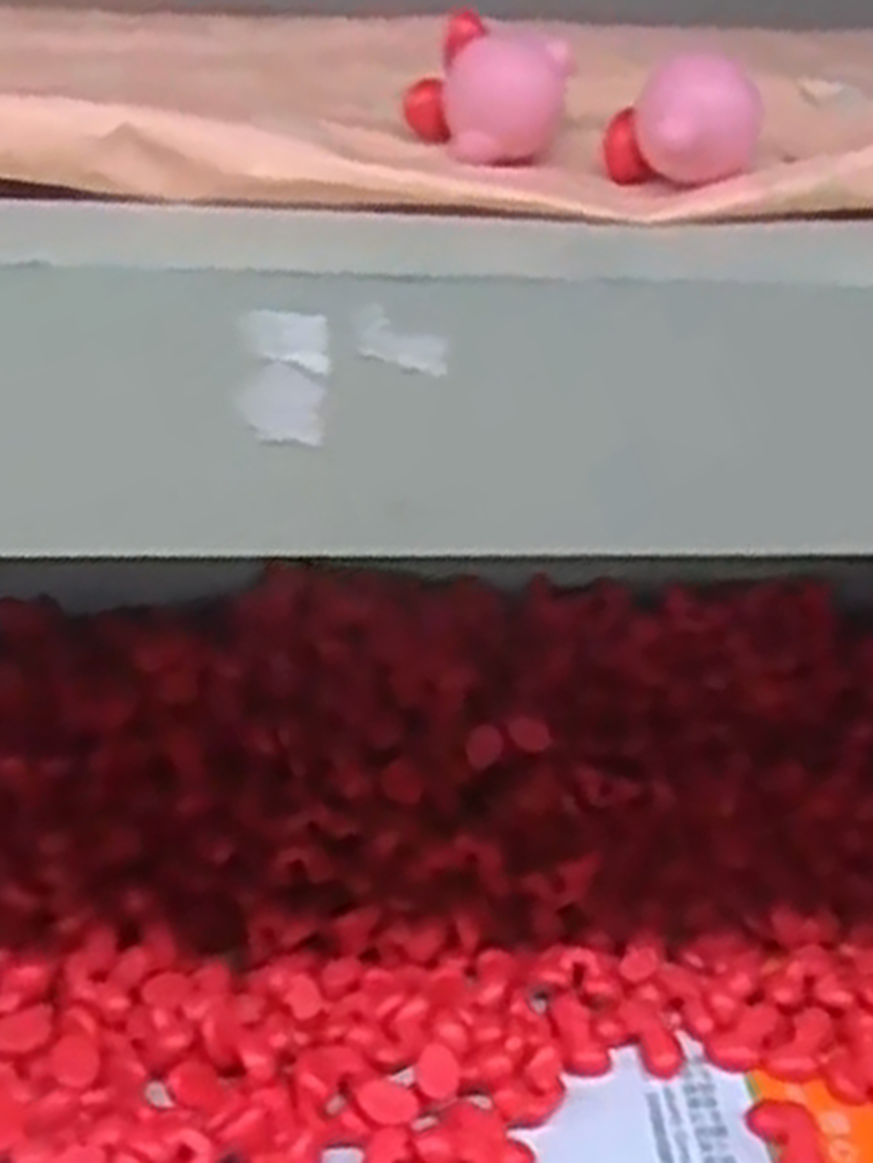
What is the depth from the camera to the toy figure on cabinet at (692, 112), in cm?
36.4
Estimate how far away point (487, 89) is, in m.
0.36
